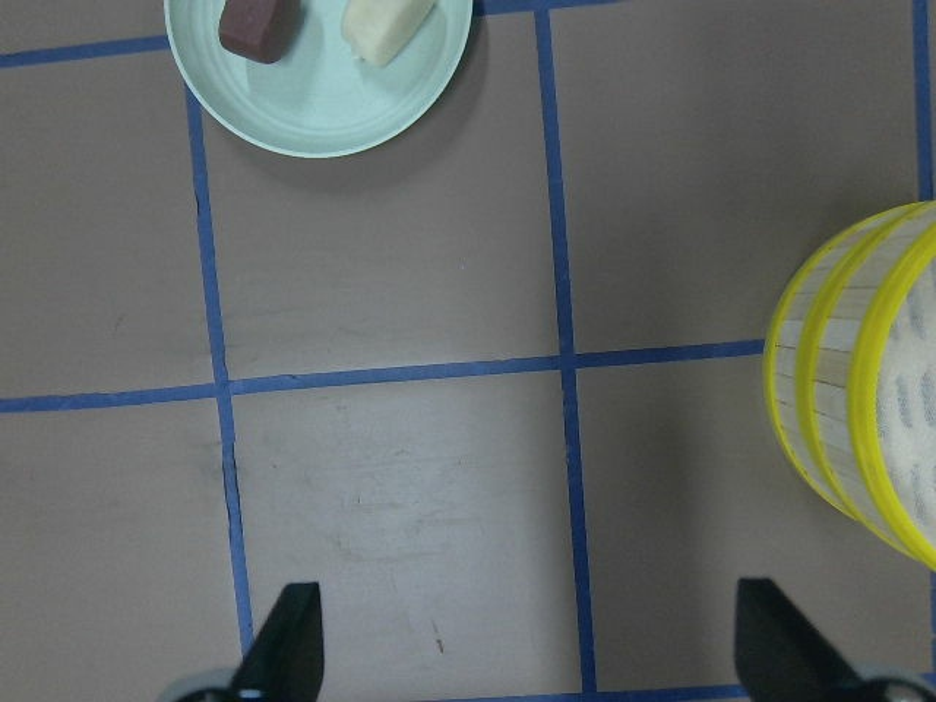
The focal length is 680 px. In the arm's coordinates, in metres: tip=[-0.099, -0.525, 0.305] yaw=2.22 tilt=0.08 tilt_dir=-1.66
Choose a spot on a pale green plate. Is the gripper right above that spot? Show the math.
Pale green plate: at (319, 103)
Where the gripper would land: (516, 413)
Offset right in the image ≈ -0.131 m
Offset up in the image ≈ 0.211 m
Image right, in the arm's axes = (cos(yaw), sin(yaw)) = (cos(2.22), sin(2.22)) = (-0.605, 0.797)
Image up, in the arm's axes = (-sin(yaw), cos(yaw)) = (-0.797, -0.605)
Move = offset right × image right + offset up × image up = -0.131 × (-0.605, 0.797) + 0.211 × (-0.797, -0.605) = (-0.089, -0.232) m
New position = tip + move = (-0.099, -0.525) + (-0.089, -0.232) = (-0.188, -0.757) m
Distance to move = √((-0.089)² + (-0.232)²) = 0.248 m
Lined up (within 0.02 m)? 0.248 ≥ 0.02, so no
